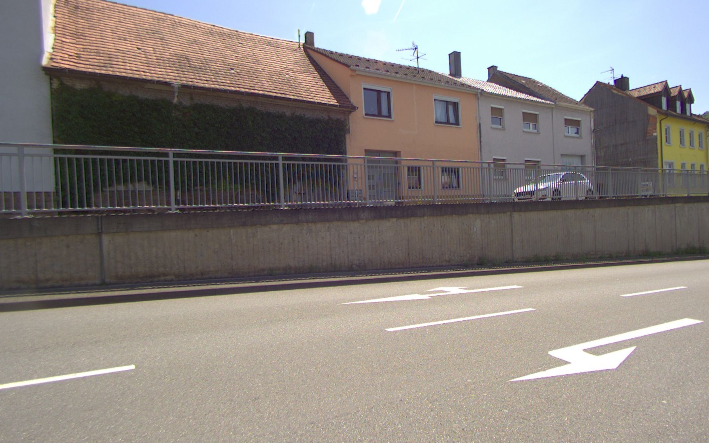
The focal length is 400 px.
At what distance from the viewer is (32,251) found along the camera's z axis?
7.17m

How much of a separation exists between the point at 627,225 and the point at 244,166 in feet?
54.8

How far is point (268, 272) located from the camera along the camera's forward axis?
9.39m

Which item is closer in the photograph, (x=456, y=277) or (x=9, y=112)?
(x=456, y=277)

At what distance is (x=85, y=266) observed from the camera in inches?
299

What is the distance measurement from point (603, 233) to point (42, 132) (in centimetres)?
2089

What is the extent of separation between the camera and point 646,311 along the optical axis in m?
6.65

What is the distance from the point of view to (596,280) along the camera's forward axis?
33.4 ft

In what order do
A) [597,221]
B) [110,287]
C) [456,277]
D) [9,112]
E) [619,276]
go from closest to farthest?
[110,287]
[456,277]
[619,276]
[9,112]
[597,221]

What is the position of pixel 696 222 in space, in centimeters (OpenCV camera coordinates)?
(1823, 6, 2136)

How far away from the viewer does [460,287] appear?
341 inches

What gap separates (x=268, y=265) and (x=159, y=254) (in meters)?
2.33

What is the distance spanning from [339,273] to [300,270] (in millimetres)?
944

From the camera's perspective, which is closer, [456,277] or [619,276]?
[456,277]

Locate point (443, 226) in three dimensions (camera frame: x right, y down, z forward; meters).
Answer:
(2.73, 0.14, 12.24)

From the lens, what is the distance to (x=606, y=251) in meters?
16.8

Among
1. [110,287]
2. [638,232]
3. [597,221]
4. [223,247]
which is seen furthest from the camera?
[638,232]

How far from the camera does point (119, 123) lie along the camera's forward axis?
1324cm

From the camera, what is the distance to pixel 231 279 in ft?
27.2

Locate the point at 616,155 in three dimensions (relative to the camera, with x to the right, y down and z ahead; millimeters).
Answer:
(25191, -6064, 38531)

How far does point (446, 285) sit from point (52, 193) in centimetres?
1230

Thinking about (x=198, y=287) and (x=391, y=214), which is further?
(x=391, y=214)

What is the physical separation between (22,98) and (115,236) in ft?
26.0
